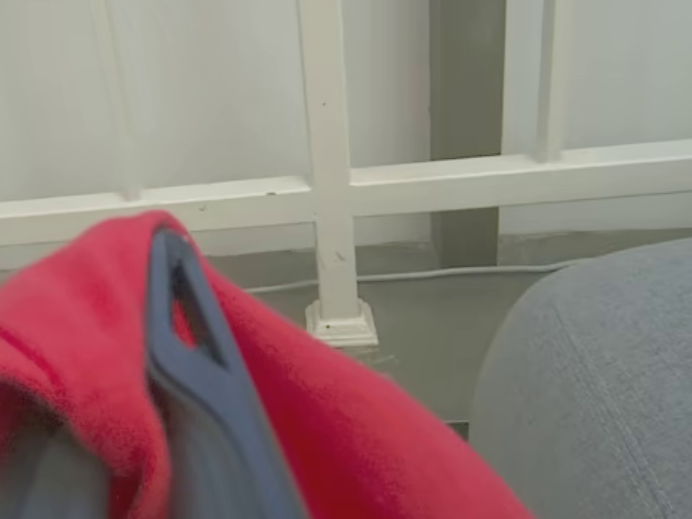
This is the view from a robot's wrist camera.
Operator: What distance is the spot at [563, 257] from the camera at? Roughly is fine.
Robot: 99 cm
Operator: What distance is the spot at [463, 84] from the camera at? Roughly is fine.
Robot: 92 cm
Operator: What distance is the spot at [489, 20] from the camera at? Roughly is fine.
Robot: 88 cm
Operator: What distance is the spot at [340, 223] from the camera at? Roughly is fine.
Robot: 78 cm
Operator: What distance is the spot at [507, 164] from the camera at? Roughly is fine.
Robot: 78 cm
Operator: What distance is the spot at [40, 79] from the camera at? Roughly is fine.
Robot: 91 cm
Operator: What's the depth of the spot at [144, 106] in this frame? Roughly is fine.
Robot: 94 cm
